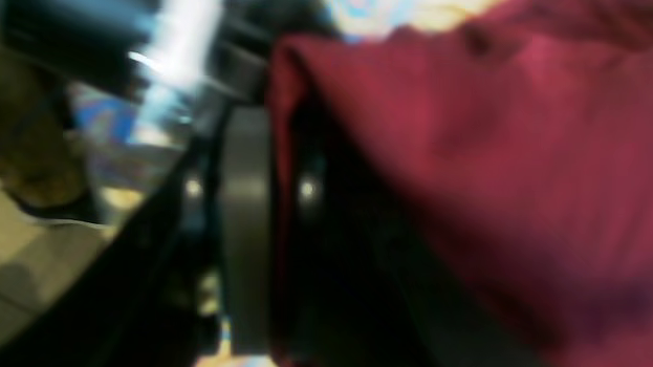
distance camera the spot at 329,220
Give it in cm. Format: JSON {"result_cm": 9.1}
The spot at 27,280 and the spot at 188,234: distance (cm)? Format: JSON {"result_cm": 110.5}
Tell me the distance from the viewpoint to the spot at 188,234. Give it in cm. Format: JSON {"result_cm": 8.7}
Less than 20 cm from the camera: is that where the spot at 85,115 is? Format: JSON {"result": false}
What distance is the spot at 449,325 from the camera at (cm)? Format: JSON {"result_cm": 6.8}
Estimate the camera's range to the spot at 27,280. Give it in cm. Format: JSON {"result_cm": 103.1}
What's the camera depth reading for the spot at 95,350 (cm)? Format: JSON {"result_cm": 6.0}
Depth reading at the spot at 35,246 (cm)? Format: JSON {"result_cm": 105.3}
